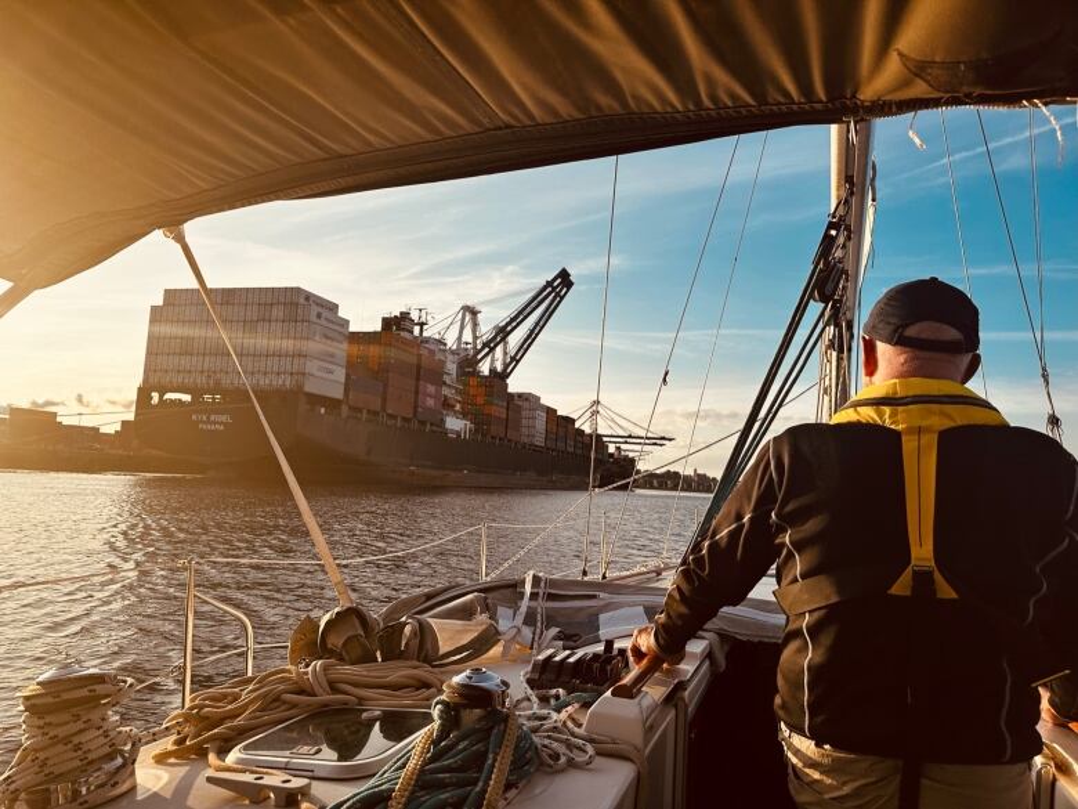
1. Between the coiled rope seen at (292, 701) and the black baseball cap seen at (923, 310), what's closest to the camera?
Looks like the black baseball cap.
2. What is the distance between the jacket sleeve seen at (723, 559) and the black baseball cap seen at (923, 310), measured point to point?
Just about 54 cm.
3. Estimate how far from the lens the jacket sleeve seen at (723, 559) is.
Depth: 176 cm.
